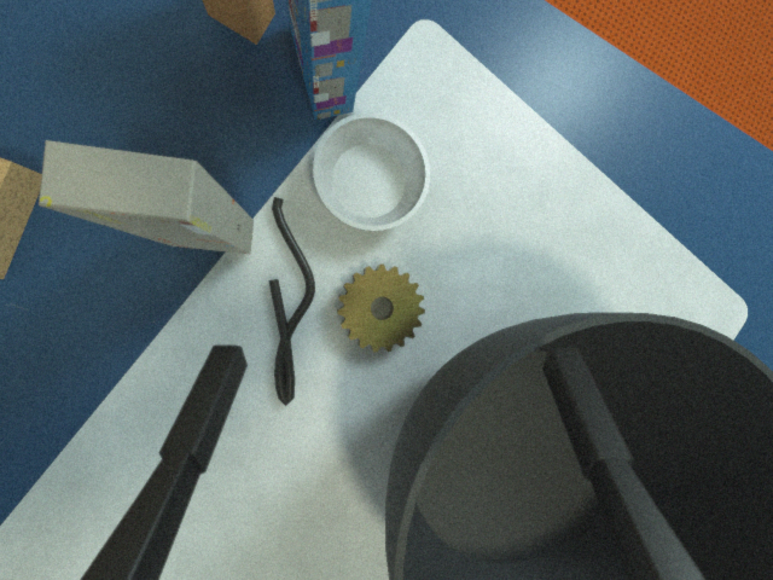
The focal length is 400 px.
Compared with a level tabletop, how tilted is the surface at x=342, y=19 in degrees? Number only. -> 90
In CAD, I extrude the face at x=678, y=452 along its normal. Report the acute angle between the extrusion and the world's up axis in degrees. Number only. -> 73
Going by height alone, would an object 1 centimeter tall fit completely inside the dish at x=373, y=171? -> Yes.
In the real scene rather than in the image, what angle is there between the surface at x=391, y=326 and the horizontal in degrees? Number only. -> 0
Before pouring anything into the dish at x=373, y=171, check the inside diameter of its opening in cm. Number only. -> 6
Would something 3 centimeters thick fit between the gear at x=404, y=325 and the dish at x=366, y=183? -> No.
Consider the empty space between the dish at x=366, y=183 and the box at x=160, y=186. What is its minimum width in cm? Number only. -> 4
